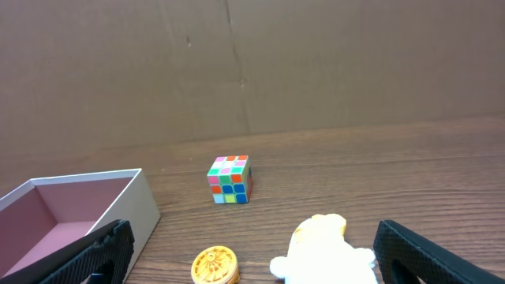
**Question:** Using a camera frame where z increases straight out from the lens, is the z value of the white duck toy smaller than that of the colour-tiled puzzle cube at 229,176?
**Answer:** yes

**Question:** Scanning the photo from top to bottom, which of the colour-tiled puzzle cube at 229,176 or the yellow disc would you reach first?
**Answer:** the colour-tiled puzzle cube

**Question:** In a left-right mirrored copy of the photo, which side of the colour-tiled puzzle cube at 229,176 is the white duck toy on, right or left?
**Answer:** left

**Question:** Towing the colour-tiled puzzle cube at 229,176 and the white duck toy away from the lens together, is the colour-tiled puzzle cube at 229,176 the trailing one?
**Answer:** no

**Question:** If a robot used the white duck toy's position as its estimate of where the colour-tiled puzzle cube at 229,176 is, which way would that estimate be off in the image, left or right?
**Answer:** right

